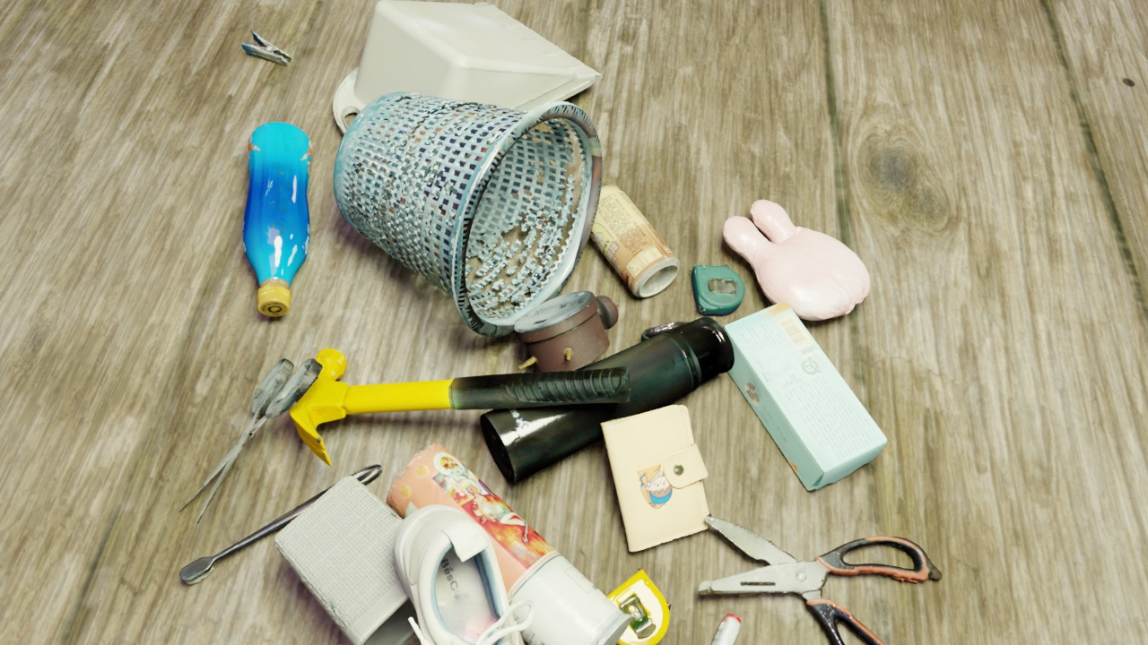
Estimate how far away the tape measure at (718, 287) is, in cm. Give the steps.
Edges: (692, 290), (745, 290)
Actual size across the line of sight ≈ 5.5 cm
Size in the image = 745 - 692 = 53 px
Focal length ≈ 820 px
Distance = focal length * actual size / size in the image = 820 * 5.5 / 53 = 85.1 cm
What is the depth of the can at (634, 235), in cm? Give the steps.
Edges: (600, 190), (672, 282)
Actual size across the line of sight ≈ 12.2 cm
Size in the image = sqrt((672 - 600)^2 + (282 - 190)^2) = 117 px
Distance = focal length * actual size / size in the image = 820 * 12.2 / 117 = 85.5 cm
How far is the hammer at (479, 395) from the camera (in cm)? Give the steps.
Edges: (294, 403), (625, 401)
Actual size across the line of sight ≈ 28.6 cm
Size in the image = sqrt((625 - 294)^2 + (403 - 401)^2) = 331 px
Distance = focal length * actual size / size in the image = 820 * 28.6 / 331 = 70.9 cm
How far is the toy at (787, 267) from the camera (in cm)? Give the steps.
Edges: (724, 222), (859, 303)
Actual size across the line of sight ≈ 16.7 cm
Size in the image = sqrt((859 - 724)^2 + (303 - 222)^2) = 157 px
Distance = focal length * actual size / size in the image = 820 * 16.7 / 157 = 87.2 cm
